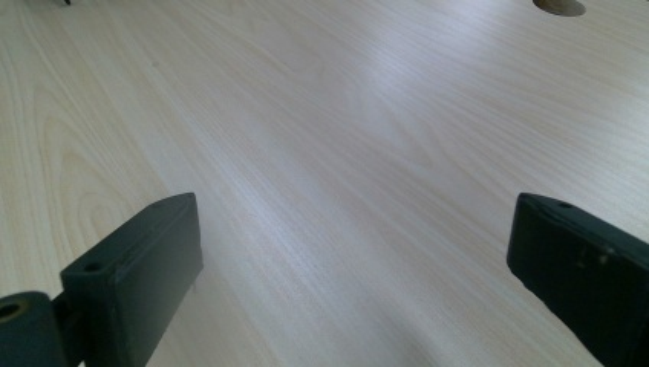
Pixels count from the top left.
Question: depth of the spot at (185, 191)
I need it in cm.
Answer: About 18.7 centimeters

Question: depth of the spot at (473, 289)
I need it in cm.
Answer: About 15.6 centimeters

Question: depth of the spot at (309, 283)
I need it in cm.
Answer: About 15.6 centimeters

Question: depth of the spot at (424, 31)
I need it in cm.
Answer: About 29.9 centimeters

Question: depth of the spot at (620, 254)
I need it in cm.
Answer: About 6.3 centimeters

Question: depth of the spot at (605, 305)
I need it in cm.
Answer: About 6.6 centimeters

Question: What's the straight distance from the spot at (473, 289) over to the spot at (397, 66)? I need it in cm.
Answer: About 18.0 centimeters

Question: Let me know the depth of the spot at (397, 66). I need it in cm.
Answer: About 26.4 centimeters

